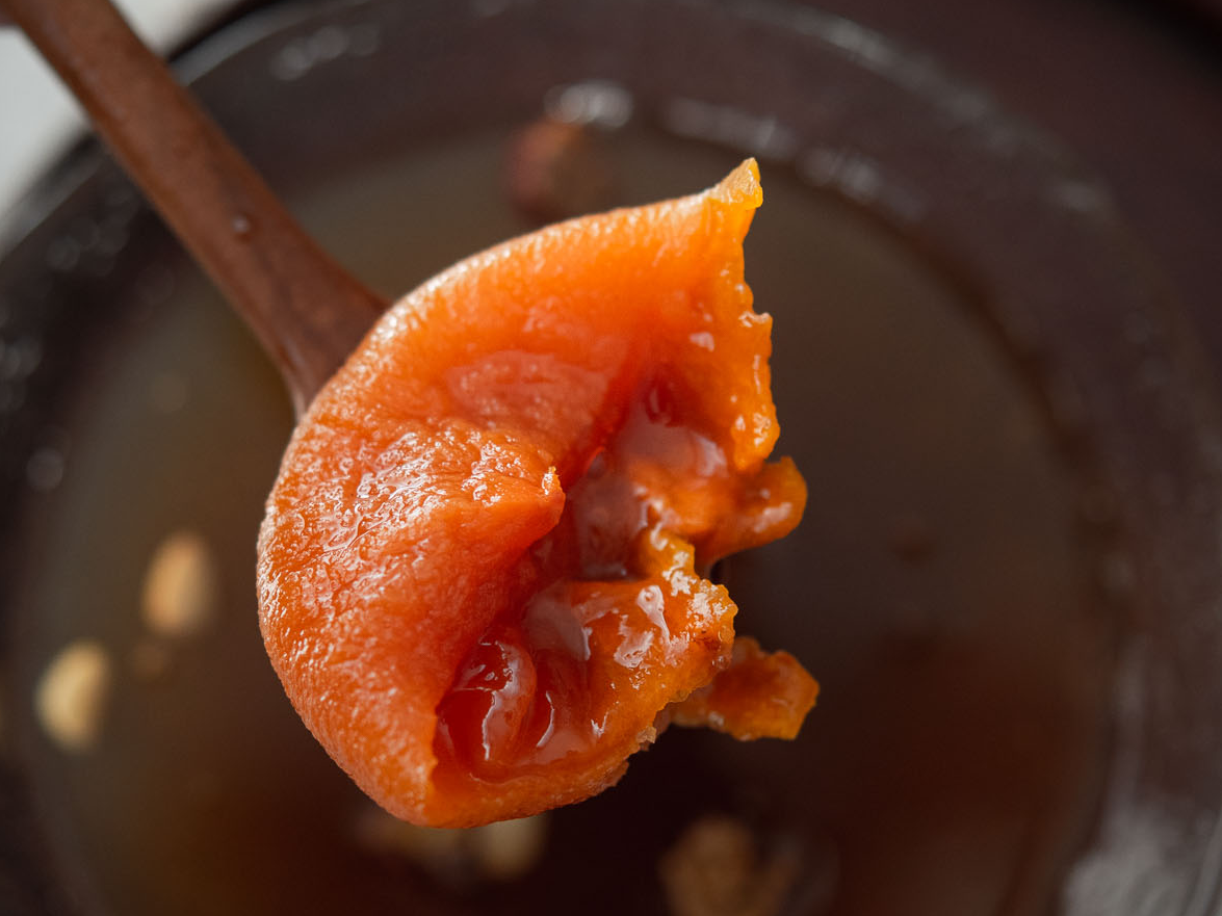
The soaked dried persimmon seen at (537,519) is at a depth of 17 cm.
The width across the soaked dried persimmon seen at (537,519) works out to 4 cm.
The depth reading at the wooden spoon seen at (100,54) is 21 cm.
